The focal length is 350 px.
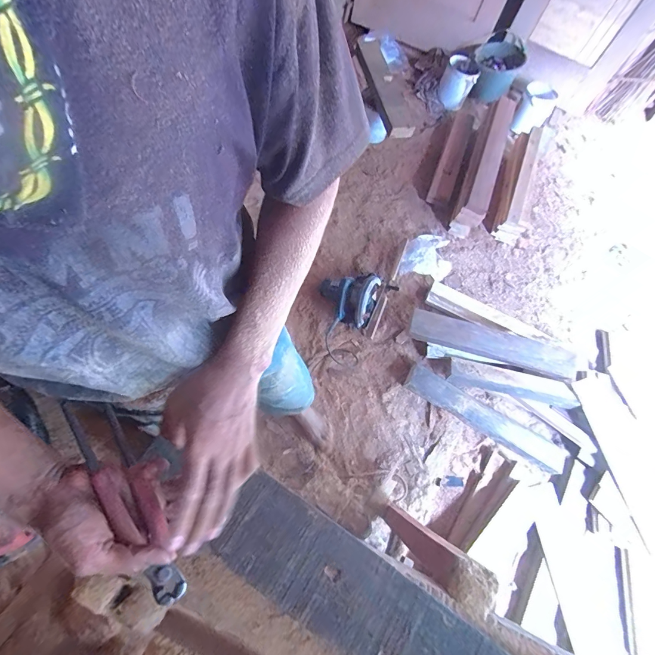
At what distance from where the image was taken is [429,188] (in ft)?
5.100

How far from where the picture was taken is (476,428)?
1231mm

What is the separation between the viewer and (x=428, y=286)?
4.689ft

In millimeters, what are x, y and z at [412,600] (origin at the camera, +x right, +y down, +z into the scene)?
(104, 332, 421)

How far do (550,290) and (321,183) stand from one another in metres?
1.449

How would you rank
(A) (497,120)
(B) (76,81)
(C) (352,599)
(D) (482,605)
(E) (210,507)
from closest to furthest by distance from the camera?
(B) (76,81) < (E) (210,507) < (C) (352,599) < (D) (482,605) < (A) (497,120)

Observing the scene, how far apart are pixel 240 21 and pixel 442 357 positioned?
125.1 cm

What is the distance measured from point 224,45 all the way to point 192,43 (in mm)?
19

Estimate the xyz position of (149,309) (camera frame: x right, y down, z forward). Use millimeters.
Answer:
(-140, -14, 272)

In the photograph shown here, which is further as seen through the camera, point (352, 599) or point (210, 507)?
point (352, 599)

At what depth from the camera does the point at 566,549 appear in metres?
1.111

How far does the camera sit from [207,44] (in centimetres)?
16.9

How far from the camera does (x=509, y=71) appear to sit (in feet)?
4.960

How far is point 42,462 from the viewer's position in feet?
1.099

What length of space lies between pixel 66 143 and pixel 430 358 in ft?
4.224

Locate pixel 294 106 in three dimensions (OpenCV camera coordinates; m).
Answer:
(-0.023, -0.158, 0.247)

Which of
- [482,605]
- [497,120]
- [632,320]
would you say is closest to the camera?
[482,605]

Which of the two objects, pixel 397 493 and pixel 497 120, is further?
pixel 497 120

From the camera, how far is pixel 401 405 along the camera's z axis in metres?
1.264

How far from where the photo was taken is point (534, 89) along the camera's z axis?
167.9 centimetres

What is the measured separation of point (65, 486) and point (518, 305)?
5.034 ft

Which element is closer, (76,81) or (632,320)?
(76,81)

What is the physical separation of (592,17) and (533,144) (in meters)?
0.426
